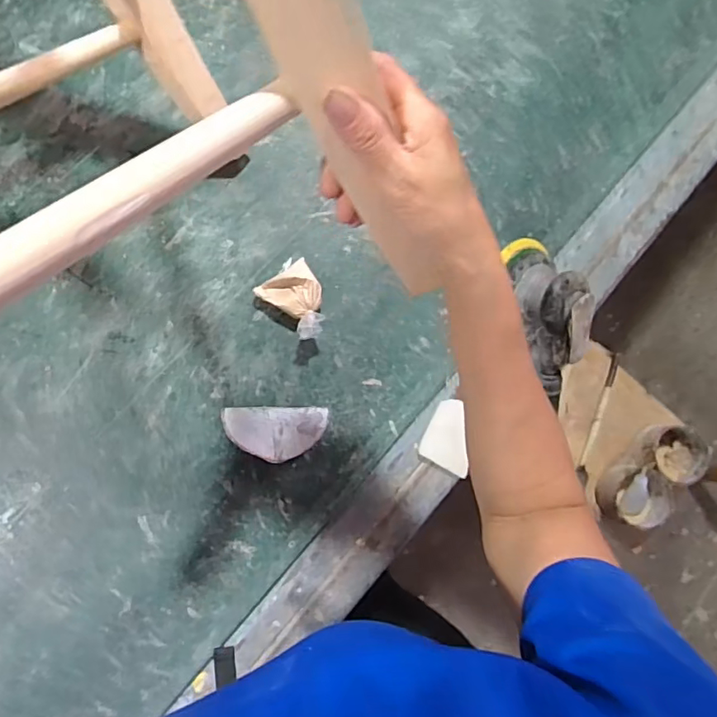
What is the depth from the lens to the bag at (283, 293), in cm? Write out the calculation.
Edges: (270, 278), (318, 336)
Physical size across the view ~ 8.4 cm
Size in pixels = sqrt((318 - 270)**2 + (336 - 278)**2) = 75 px
Focal length ~ 530 px
Depth = focal length * physical size / size in pixels = 530 * 8.4 / 75 = 59.4 cm
